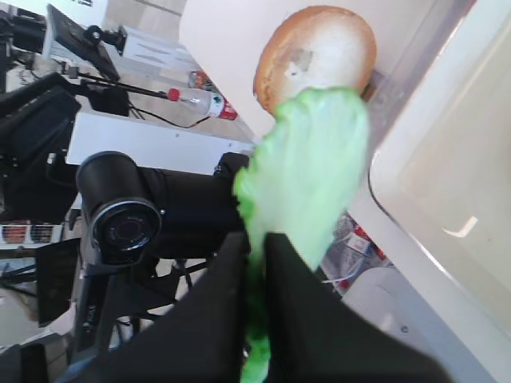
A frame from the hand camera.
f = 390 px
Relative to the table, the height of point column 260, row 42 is 0.0 centimetres.
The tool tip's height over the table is 18.2 centimetres.
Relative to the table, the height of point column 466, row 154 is 0.0 centimetres.
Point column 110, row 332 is 10.8 centimetres above the table.
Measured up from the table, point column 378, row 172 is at 2.2 centimetres.
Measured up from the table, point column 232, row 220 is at 1.8 centimetres.
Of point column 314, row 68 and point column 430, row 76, point column 430, row 76 is lower.
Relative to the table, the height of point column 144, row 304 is 7.7 centimetres.
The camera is 25.5 centimetres above the table.
